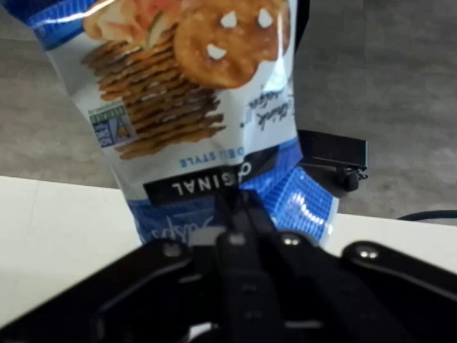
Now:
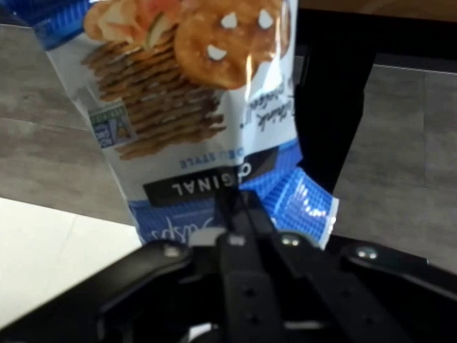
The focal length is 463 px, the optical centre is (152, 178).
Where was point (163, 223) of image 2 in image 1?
moved
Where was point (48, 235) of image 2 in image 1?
[14, 204]
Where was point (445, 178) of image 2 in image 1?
[383, 56]
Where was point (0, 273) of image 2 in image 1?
out of view
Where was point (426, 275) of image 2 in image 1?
on the gripper
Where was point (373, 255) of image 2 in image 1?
on the gripper
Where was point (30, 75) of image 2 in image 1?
out of view
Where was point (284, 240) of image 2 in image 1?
on the gripper
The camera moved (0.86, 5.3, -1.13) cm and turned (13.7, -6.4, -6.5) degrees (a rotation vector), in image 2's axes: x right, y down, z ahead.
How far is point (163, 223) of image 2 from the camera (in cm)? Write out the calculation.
Same point in image 1: it moved, so can't triangulate
Estimated depth ≈ 17.3 cm
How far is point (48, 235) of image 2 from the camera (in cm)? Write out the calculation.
Same point in image 1: (14, 204)
Lens distortion: small
Corrected for the turn = (14, 204) rotated by (-13.7, 6.4, 6.5) degrees = (56, 303)
Disparity in y = 303 − 235 = 68 px
Pixels from centre = 303 − 178 = 125 px
Depth = (focal length × move down − pixels from centre × move ahead) / disparity = (463 × 5.3 − 125 × (-1.13)) / 68 = (2453.9 − (-141.25)) / 68 = 2595.15 / 68 = 38.2 cm
